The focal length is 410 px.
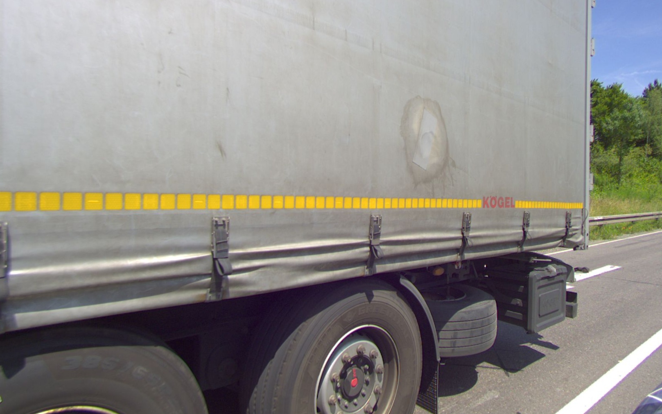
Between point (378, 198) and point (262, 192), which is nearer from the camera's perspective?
point (262, 192)

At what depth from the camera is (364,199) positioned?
82.9 inches

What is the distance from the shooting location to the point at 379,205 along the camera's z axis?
2221 millimetres

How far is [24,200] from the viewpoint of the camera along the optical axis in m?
1.13

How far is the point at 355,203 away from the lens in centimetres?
204

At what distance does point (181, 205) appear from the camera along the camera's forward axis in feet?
4.53

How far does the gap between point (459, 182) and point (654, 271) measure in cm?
816

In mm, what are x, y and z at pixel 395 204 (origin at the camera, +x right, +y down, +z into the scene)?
(353, -13, 2211)

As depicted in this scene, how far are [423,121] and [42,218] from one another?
161 cm

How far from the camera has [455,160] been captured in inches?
87.4

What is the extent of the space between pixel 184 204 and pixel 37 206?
46 centimetres

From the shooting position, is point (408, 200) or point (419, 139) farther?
point (408, 200)

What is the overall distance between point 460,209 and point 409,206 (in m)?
0.34

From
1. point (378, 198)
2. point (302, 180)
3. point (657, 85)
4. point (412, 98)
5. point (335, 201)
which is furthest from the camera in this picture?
point (657, 85)

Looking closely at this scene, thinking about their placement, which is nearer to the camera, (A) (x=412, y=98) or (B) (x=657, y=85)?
(A) (x=412, y=98)

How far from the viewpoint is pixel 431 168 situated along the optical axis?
217 cm

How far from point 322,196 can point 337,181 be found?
0.29 meters

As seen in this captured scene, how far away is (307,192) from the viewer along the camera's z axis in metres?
1.87

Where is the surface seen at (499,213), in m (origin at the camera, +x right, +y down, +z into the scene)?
(1.14, 0.04, 2.73)

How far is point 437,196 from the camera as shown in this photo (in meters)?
2.25

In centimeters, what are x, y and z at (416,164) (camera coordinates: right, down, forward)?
(40, -19, 185)

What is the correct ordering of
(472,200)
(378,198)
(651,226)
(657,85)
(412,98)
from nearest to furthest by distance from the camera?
(412,98) < (378,198) < (472,200) < (651,226) < (657,85)

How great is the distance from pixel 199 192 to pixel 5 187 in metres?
0.55
